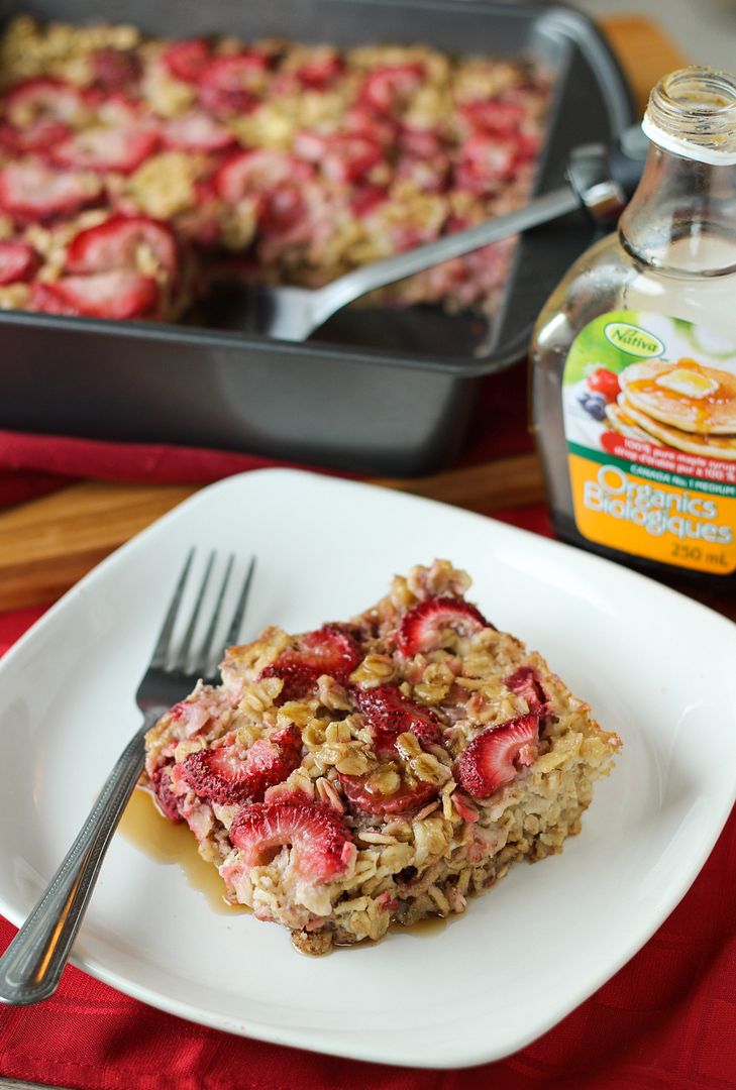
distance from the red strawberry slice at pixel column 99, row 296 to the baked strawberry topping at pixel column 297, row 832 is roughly 22.0 cm
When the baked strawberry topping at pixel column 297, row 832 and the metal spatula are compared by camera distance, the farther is the metal spatula.
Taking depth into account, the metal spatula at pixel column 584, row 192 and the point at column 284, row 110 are 13.8 cm apart.
